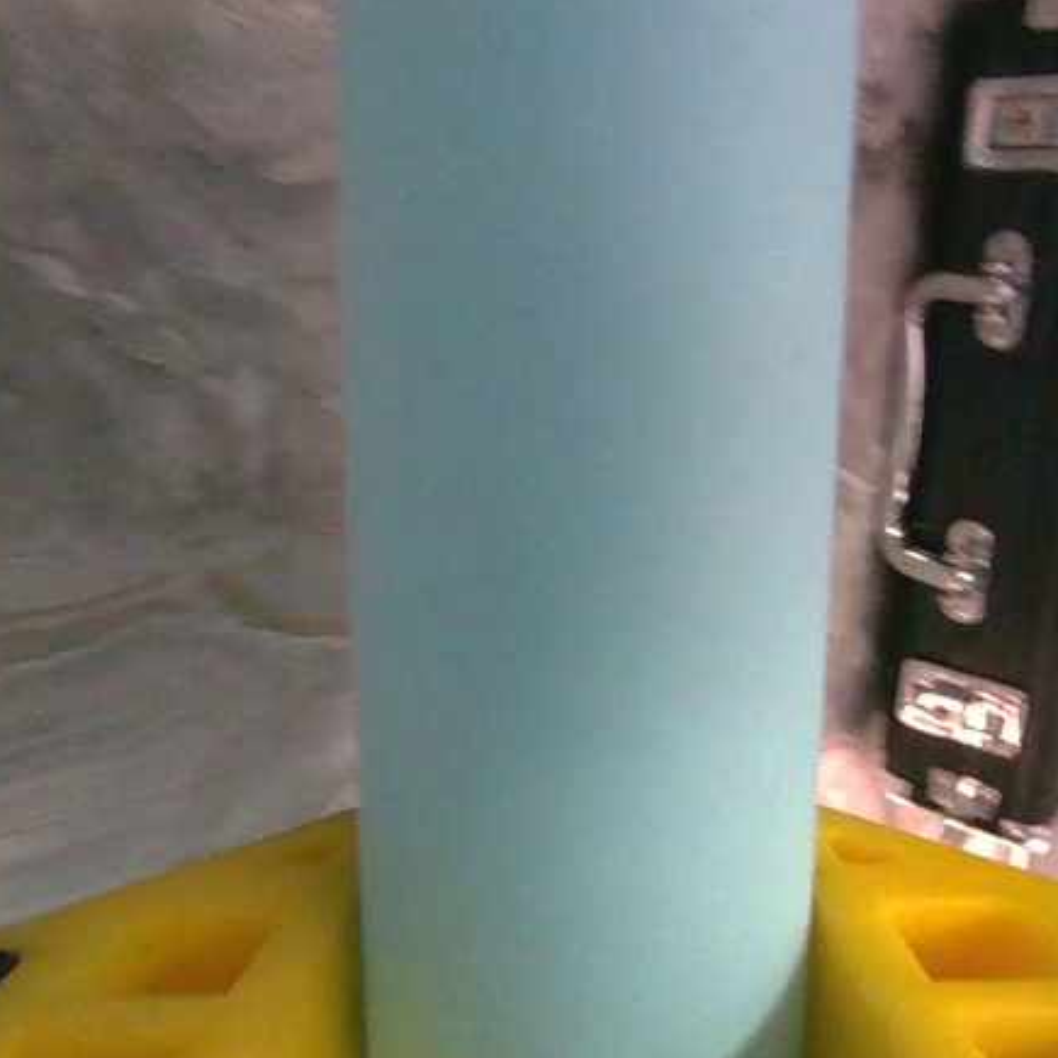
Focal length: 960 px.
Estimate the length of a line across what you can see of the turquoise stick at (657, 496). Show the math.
Actual span ≈ 2.9 cm
Opposite edges: (351, 496), (833, 496)
Span in pixels = 833 - 351 = 482 px
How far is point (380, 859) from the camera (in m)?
0.06
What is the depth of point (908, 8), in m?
0.28
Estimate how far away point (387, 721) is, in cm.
5.6
